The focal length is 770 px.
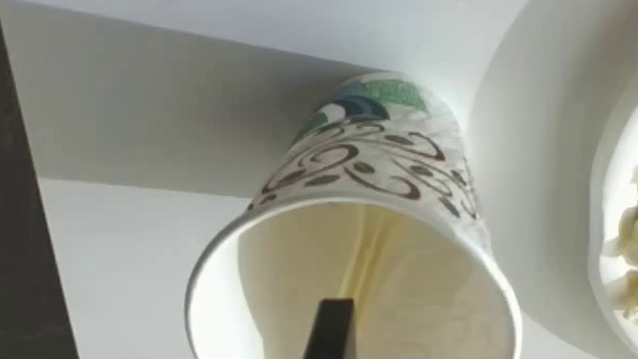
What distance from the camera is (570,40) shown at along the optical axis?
0.267 metres

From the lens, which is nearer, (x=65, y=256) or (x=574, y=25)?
(x=574, y=25)

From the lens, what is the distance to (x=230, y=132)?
12.05 inches

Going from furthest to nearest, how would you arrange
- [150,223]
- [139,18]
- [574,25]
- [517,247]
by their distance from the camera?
[150,223] → [517,247] → [139,18] → [574,25]

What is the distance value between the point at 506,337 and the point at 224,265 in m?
0.072

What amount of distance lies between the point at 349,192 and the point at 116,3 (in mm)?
147

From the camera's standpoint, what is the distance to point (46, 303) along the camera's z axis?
1.381 meters

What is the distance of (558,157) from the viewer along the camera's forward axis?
28.9 centimetres

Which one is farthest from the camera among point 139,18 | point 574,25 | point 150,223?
point 150,223

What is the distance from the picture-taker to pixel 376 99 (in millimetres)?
254

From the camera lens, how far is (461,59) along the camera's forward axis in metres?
0.277

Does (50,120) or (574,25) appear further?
(50,120)

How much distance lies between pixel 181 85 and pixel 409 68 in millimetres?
85

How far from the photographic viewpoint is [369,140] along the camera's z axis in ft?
0.710

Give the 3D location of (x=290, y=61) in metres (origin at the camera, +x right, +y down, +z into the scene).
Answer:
(-0.010, -0.043, 0.288)

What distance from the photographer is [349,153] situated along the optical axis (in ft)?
0.675

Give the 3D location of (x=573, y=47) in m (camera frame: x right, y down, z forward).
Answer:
(0.090, -0.047, 0.268)

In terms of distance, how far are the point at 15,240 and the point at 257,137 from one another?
1.123 meters

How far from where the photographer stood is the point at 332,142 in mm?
220

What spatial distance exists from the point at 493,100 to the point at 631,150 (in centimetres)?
5.3

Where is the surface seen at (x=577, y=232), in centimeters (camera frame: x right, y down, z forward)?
(10.5, 2.1, 30.3)

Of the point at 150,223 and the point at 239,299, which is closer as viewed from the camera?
the point at 239,299

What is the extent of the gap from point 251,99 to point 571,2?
0.397ft
